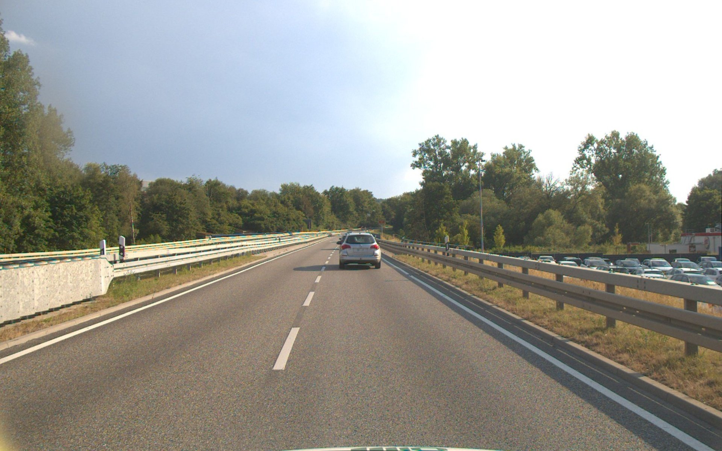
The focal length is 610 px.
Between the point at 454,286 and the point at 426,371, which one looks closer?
the point at 426,371

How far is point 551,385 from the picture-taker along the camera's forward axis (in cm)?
637

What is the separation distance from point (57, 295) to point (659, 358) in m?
9.58

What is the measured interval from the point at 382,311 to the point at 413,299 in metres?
2.80

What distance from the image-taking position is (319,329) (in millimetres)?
9969

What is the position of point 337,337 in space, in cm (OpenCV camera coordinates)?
(-45, 165, 914)

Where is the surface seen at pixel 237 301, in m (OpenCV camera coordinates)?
(-3.07, 1.80, 14.44)

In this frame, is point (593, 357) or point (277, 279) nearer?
point (593, 357)

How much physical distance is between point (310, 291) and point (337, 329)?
720cm

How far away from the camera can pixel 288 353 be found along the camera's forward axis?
7.86 meters

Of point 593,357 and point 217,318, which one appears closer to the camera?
point 593,357

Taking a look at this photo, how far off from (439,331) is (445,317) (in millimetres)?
1834

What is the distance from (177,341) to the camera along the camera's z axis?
878 centimetres

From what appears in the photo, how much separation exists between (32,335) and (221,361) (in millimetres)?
3875

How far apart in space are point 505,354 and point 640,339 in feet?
5.67

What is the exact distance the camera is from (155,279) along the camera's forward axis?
2044cm

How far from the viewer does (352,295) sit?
16122 millimetres

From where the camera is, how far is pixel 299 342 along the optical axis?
8736 mm

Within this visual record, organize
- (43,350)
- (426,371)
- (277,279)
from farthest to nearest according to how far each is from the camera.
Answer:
(277,279)
(43,350)
(426,371)

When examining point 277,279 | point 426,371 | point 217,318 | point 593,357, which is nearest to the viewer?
point 426,371

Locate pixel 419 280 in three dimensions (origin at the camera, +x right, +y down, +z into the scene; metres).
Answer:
(1.89, 2.00, 21.57)

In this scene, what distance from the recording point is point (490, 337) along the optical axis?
940 cm

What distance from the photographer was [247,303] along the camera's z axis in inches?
547
